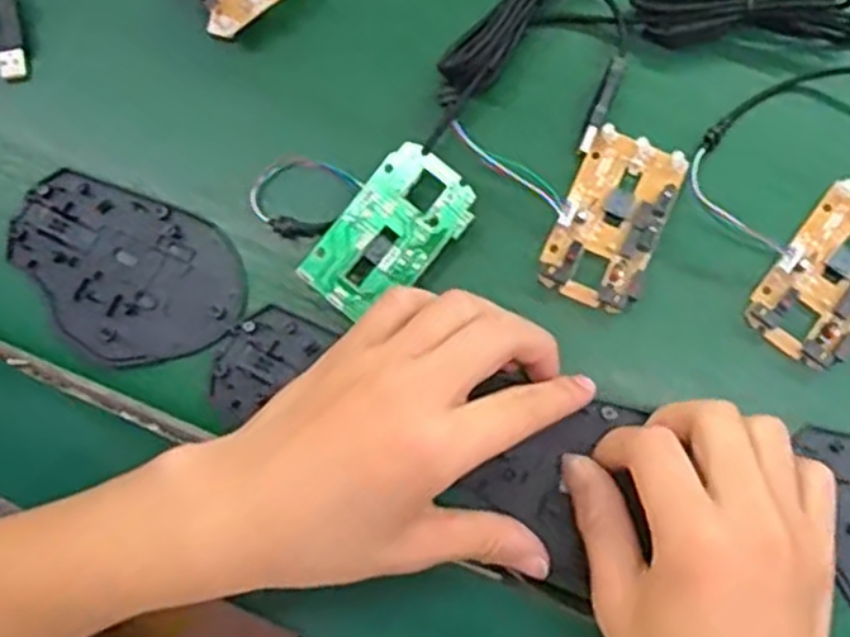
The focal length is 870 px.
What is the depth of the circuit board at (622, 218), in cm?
39.2
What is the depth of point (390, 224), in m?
0.380
